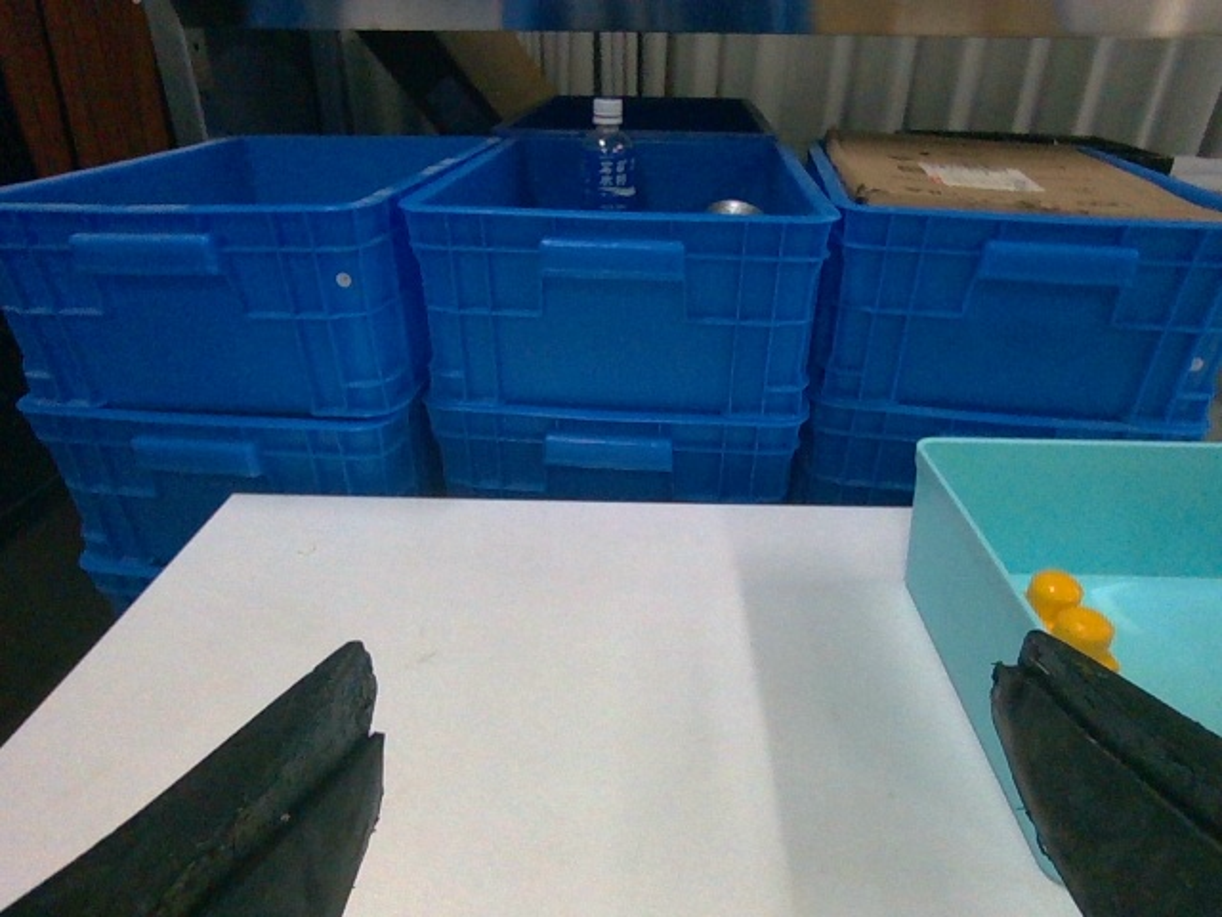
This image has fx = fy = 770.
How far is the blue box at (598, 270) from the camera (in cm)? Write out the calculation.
Real span ≈ 29.0 cm
Edges: (421, 266), (816, 277)
Apparent span = sqrt((816 - 421)^2 + (277 - 266)^2) = 395 px
Depth = focal length * real span / apparent span = 770 * 29.0 / 395 = 56.5 cm
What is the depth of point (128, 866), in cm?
6.3
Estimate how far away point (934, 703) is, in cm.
41.9
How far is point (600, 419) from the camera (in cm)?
61.4
